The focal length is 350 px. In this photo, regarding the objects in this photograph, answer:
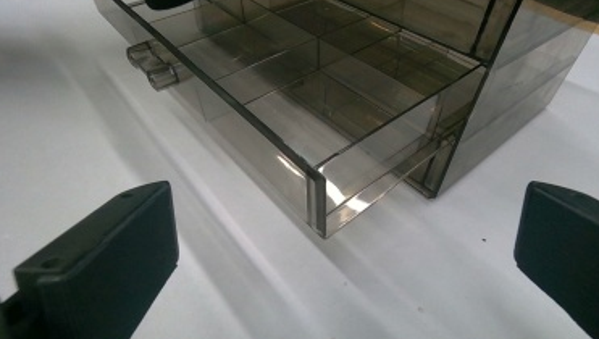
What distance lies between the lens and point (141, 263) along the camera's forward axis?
6.9 centimetres

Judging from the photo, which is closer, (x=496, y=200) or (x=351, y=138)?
(x=496, y=200)

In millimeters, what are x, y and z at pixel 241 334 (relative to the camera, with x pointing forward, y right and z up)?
(123, -20, -58)

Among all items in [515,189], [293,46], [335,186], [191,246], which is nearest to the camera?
[335,186]

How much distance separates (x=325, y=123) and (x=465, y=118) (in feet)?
0.291

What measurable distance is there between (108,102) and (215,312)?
0.518 ft

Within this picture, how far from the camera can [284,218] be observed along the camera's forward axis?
159 mm

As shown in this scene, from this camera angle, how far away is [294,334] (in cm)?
12.3

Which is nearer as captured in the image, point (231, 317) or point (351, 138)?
point (231, 317)

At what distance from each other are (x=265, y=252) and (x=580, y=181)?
0.168 meters

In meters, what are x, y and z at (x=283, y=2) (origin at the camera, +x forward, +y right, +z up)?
(0.192, -0.009, 0.091)

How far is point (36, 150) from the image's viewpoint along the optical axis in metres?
0.190

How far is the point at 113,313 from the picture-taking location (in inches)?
2.41

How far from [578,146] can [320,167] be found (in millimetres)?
191

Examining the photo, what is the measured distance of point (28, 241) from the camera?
150mm

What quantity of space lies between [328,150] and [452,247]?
7.9 cm

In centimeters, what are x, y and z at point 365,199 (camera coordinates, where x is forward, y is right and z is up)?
(12.2, 2.3, -1.0)

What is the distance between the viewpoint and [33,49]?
26.9 cm

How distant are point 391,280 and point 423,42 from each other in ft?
0.310

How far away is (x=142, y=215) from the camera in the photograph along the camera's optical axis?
0.226 feet

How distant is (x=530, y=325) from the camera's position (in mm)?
125

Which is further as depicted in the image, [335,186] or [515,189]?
[515,189]

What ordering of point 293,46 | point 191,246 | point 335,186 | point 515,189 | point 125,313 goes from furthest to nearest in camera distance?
point 293,46
point 515,189
point 191,246
point 335,186
point 125,313
